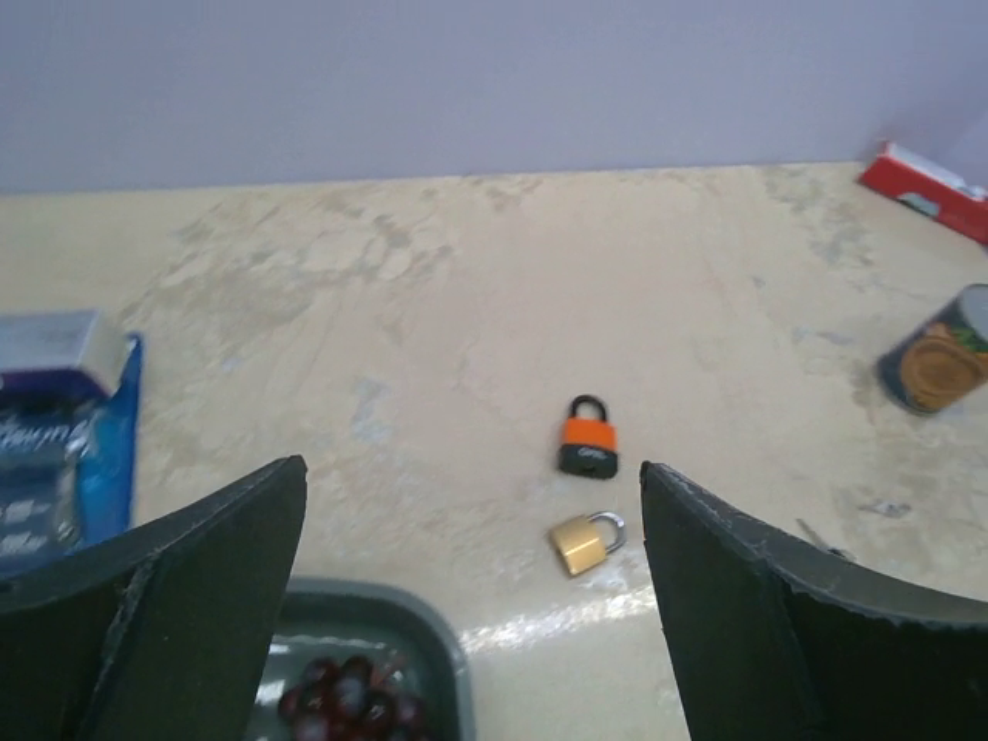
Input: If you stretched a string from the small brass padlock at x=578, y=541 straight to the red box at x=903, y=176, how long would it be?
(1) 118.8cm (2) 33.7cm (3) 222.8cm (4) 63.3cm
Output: 4
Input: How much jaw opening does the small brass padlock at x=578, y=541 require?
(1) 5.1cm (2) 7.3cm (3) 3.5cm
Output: 3
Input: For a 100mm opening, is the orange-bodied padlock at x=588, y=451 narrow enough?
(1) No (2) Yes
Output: 2
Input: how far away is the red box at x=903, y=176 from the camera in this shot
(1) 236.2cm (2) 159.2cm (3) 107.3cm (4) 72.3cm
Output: 4
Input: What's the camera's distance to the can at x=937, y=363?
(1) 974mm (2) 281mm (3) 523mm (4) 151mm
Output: 3
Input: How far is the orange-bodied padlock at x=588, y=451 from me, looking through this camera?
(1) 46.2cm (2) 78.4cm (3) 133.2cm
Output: 1
